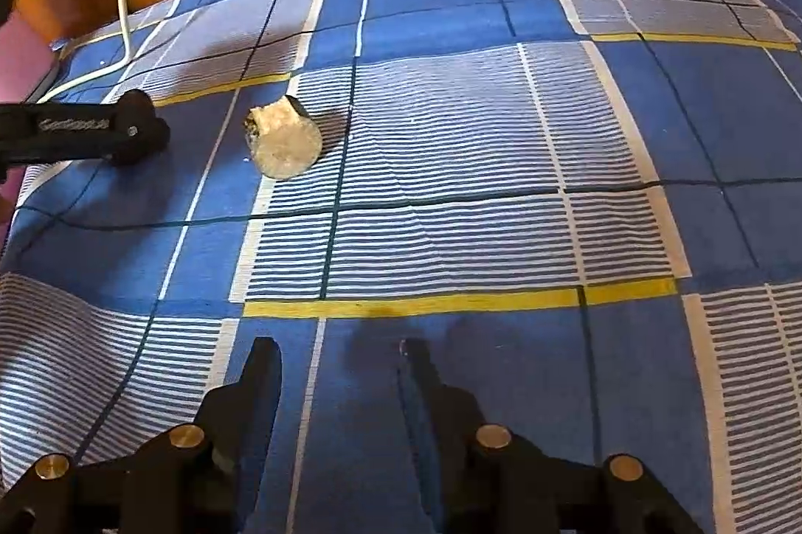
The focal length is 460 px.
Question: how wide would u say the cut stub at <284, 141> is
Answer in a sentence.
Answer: Width-wise, the cut stub at <284, 141> comes in at 3 cm.

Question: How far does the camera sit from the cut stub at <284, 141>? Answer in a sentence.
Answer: In this image, the depth of the cut stub at <284, 141> is roughly 20 cm.

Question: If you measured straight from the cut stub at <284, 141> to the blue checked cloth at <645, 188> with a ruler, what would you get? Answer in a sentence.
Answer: The vector from the cut stub at <284, 141> to the blue checked cloth at <645, 188> has a length of 15 cm.

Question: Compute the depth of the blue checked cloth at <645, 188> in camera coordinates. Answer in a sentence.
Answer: The camera sees the blue checked cloth at <645, 188> at a depth of 15 cm.

